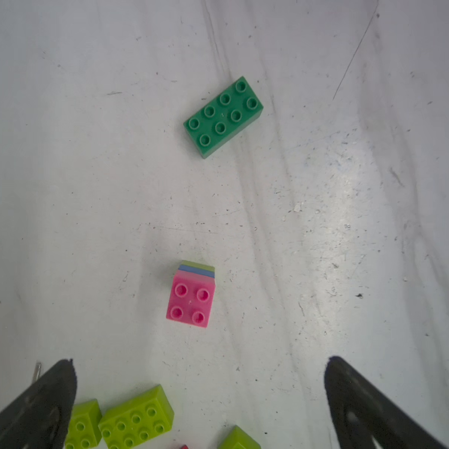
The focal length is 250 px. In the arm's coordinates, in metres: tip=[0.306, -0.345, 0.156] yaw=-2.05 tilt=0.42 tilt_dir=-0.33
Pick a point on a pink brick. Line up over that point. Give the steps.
Pink brick: pixel (192, 287)
Going straight down, the gripper lands at: (201, 295)
Gap right in the image: about -0.007 m
Gap up in the image: about 0.004 m
Image right, in the arm's axes = (cos(yaw), sin(yaw)) = (cos(-2.05), sin(-2.05)) = (-0.461, -0.887)
Image up, in the arm's axes = (-sin(yaw), cos(yaw)) = (0.887, -0.461)
Move = gap right * image right + gap up * image up = -0.007 * (-0.461, -0.887) + 0.004 * (0.887, -0.461) = (0.007, 0.004) m
New position = tip + move = (0.306, -0.345) + (0.007, 0.004) = (0.313, -0.341) m
Distance to move = sqrt(0.007^2 + 0.004^2) = 0.008 m
Lined up before the move (within 0.02 m)? 0.008 < 0.02, so yes
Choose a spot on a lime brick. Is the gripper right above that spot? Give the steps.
Lime brick: pixel (142, 418)
Going straight down, the gripper lands at: (201, 295)
Gap right in the image: about -0.055 m
Gap up in the image: about -0.120 m
Image right, in the arm's axes = (cos(yaw), sin(yaw)) = (cos(-2.05), sin(-2.05)) = (-0.461, -0.887)
Image up, in the arm's axes = (-sin(yaw), cos(yaw)) = (0.887, -0.461)
Move = gap right * image right + gap up * image up = -0.055 * (-0.461, -0.887) + (-0.120) * (0.887, -0.461) = (-0.081, 0.104) m
New position = tip + move = (0.306, -0.345) + (-0.081, 0.104) = (0.225, -0.241) m
Distance to move = sqrt((-0.081)^2 + 0.104^2) = 0.132 m
Lined up (within 0.02 m)? 0.132 >= 0.02, so no
